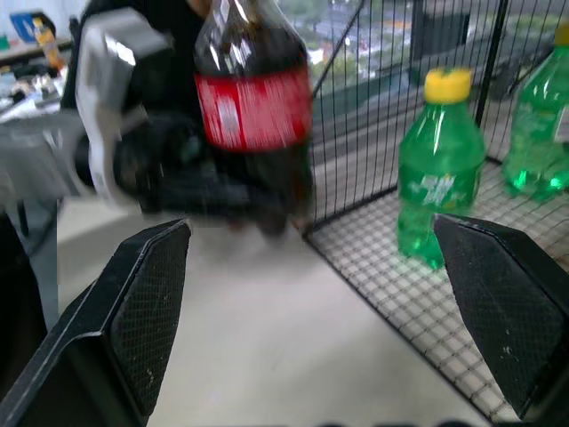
Q1. Find a yellow cap and give the pixel.
A1. 447,86

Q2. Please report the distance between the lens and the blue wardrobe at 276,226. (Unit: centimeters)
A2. Not visible.

